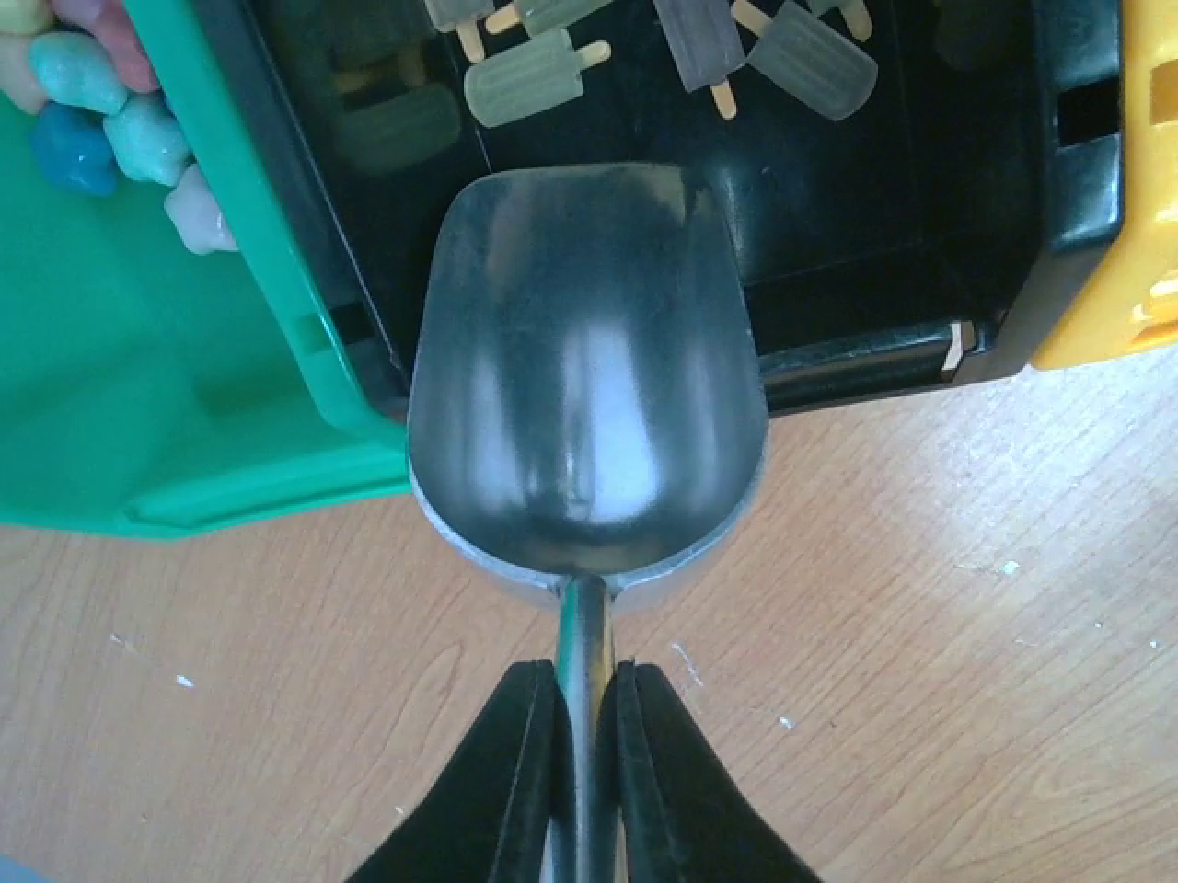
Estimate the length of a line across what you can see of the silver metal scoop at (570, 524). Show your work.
Physical size ≈ 4.7 cm
Endpoints: (433, 524), (733, 524)
Size in pixels = 733 − 433 = 300 px
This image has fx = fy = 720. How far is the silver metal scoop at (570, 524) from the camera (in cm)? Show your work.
Distance from the camera = focal length × physical size ÷ size in pixels = 720 × 4.7 ÷ 300 = 11.3 cm
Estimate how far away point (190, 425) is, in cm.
21.3
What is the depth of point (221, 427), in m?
0.207
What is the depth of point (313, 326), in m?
0.125
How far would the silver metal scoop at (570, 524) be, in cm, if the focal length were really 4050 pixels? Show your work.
Distance from the camera = focal length × physical size ÷ size in pixels = 4050 × 4.7 ÷ 300 = 63.5 cm
